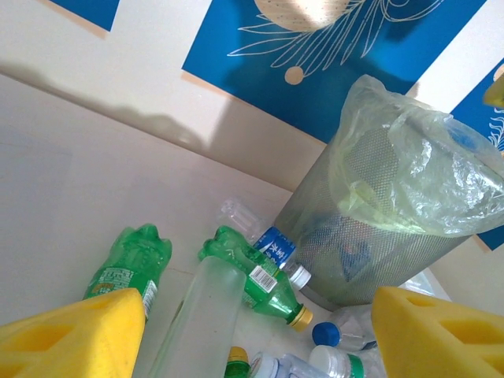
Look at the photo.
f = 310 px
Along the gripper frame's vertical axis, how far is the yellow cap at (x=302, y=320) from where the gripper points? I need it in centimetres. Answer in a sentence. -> It's 23.0 cm down.
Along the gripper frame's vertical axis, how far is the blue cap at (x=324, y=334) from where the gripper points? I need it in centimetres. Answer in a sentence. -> It's 25.2 cm down.
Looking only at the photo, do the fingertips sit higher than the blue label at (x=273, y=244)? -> No.
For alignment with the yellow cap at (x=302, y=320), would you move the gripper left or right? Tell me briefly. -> Confirmed: right.
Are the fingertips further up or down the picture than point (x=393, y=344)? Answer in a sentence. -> The fingertips are further up in the picture.
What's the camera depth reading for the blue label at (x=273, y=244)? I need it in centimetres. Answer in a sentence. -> Its depth is about 42.0 cm.
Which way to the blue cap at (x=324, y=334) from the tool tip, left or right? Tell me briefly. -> Right.
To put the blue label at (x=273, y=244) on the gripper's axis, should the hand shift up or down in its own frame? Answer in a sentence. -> Move the gripper down.
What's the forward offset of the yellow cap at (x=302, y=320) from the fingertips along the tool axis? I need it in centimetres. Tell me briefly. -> The yellow cap at (x=302, y=320): 19.5 cm.
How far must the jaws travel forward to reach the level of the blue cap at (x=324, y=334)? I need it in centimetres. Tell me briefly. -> 19.4 cm ahead.
